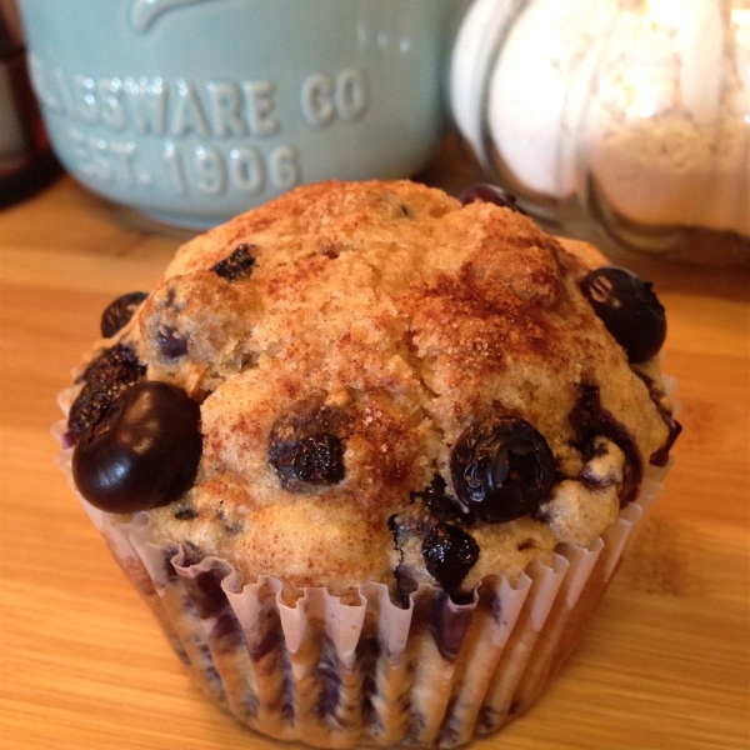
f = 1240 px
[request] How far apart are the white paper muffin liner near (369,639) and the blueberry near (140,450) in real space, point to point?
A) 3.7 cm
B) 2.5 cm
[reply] A) 3.7 cm
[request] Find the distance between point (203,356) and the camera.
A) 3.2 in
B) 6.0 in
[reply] B) 6.0 in
